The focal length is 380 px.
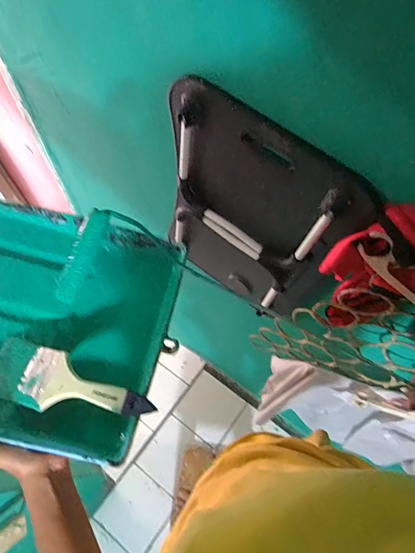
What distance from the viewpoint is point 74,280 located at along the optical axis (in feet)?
1.746

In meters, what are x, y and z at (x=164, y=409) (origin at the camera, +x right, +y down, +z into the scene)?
(-0.243, 0.752, 2.125)

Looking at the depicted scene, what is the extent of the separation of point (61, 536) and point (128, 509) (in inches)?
70.39

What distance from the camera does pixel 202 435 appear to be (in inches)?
81.69

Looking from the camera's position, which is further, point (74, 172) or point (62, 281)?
point (74, 172)

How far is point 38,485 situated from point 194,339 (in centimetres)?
148.5

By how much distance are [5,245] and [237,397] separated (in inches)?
70.81

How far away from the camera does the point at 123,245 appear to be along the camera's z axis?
0.546 meters

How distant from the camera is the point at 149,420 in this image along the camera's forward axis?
208.0 centimetres

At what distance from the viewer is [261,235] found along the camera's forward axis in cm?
76.8

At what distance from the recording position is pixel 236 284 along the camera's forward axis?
3.367 feet

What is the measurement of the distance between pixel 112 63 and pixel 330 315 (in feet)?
2.158

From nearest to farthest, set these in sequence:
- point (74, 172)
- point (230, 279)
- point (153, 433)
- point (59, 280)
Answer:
point (59, 280) → point (230, 279) → point (74, 172) → point (153, 433)

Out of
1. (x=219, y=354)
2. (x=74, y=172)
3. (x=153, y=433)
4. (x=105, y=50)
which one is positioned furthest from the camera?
(x=153, y=433)

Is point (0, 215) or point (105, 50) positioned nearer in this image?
point (0, 215)

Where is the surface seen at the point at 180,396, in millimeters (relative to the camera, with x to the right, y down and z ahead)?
(-157, 686, 2156)

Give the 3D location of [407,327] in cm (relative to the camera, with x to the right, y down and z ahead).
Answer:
(38.6, 9.8, 72.7)

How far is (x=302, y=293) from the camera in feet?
2.630

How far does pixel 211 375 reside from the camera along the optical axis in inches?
85.78

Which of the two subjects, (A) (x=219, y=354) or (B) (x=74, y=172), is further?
(A) (x=219, y=354)

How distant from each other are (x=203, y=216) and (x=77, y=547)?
621 millimetres

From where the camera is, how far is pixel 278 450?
489 millimetres

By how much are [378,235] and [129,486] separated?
1.943 m
